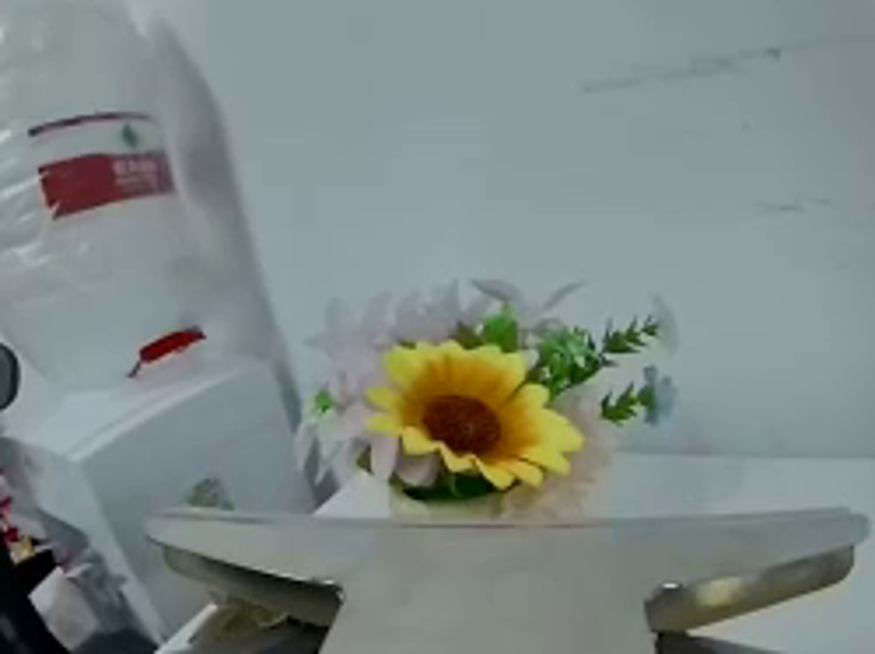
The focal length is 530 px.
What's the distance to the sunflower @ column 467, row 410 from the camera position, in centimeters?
23.6 cm
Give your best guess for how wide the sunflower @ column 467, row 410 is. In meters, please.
0.087 m
